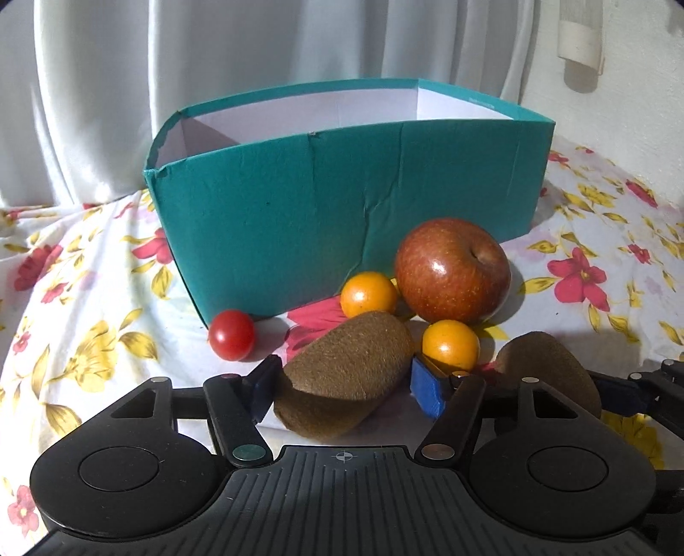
Give me the depth of the spot at pixel (170, 199). Answer in a sentence.
Answer:
The spot at pixel (170, 199) sits 12.7 cm from the camera.
Estimate how far from the lens the spot at pixel (412, 125) is. Answer in a sentence.
Answer:
The picture puts the spot at pixel (412, 125) at a depth of 14.8 cm.
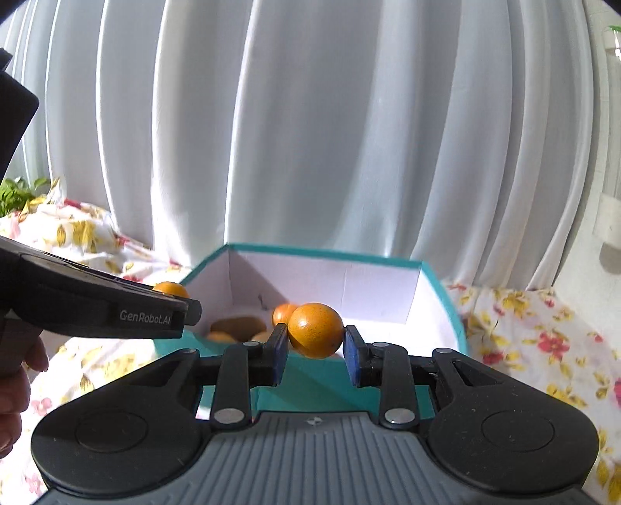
Give me the depth of the spot at pixel (431, 151). Answer in a sentence.
Answer:
The spot at pixel (431, 151) sits 43.2 cm from the camera.
Estimate how far from the lens the spot at pixel (85, 129) is. Answer in a sentence.
Answer:
The picture puts the spot at pixel (85, 129) at a depth of 44.6 cm.
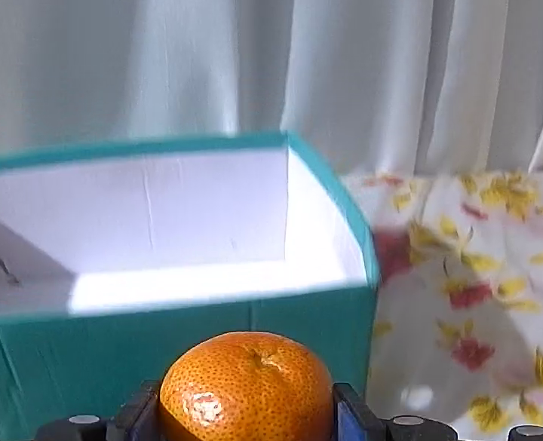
Give me the depth of the spot at pixel (9, 12). Answer in a sentence.
Answer:
The spot at pixel (9, 12) sits 42.4 cm from the camera.
Estimate how far from the lens the spot at pixel (260, 365) is. Answer in a sentence.
Answer:
The picture puts the spot at pixel (260, 365) at a depth of 12.3 cm.
